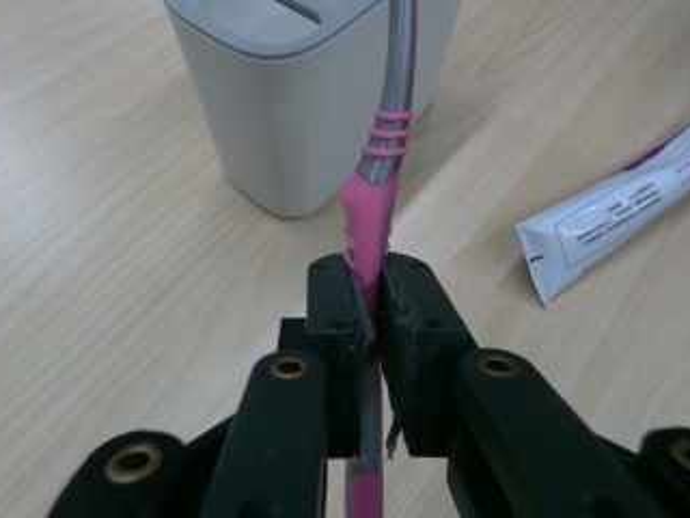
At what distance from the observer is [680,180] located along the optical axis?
0.249 meters

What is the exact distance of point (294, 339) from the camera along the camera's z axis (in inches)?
3.44

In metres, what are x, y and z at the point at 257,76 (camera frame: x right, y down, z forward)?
(-0.034, -0.070, 0.178)

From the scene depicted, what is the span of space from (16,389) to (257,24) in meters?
0.199

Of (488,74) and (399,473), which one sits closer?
(399,473)

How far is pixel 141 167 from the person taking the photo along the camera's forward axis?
0.919 ft

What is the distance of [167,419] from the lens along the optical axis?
210 mm

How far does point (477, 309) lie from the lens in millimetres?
242

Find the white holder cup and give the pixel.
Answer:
(302,98)

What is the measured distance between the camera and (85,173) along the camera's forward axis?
27.7cm

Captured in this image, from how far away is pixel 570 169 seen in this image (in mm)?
289

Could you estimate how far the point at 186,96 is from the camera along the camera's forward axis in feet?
1.018

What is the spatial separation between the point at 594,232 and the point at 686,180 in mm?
64

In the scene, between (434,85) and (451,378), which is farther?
(434,85)

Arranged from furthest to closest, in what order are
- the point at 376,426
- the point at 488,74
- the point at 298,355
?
the point at 488,74, the point at 376,426, the point at 298,355

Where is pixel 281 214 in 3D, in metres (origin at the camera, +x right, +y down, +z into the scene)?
(-0.036, -0.025, 0.259)

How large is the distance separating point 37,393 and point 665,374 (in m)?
0.299

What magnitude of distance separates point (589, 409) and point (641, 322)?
5.7 cm
